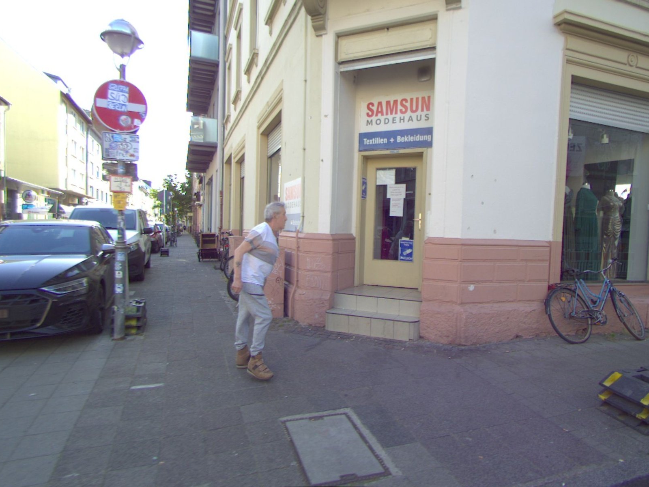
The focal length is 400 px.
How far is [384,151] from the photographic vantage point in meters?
6.31

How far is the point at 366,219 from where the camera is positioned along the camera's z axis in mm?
6469

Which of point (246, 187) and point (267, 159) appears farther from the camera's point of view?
point (246, 187)

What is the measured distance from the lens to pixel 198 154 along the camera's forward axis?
65.5 ft

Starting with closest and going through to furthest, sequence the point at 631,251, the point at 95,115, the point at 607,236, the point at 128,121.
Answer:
the point at 95,115
the point at 128,121
the point at 631,251
the point at 607,236

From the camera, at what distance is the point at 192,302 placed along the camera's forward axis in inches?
260

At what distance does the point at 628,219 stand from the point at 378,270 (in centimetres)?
441

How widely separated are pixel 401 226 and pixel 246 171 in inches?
178

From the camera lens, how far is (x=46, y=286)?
14.5ft

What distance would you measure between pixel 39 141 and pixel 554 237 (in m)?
42.0

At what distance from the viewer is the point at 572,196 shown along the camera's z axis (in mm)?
6528

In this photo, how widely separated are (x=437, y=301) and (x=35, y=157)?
41363 millimetres

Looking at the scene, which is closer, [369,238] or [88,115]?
[88,115]

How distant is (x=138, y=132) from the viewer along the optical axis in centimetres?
493

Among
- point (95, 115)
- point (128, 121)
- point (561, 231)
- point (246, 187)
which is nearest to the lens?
point (95, 115)

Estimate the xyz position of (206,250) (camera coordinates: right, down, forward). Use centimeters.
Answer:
(-461, 27, 1575)

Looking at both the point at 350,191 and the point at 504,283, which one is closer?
the point at 504,283

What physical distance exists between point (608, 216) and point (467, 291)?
437 centimetres

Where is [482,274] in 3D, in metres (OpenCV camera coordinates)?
(1.97, 0.37, 4.94)

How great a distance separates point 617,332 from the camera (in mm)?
5309

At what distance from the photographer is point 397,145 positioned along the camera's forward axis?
234 inches

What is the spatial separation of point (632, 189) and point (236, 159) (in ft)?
35.6

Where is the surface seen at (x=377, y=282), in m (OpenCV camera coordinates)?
(0.86, 0.61, 6.42)
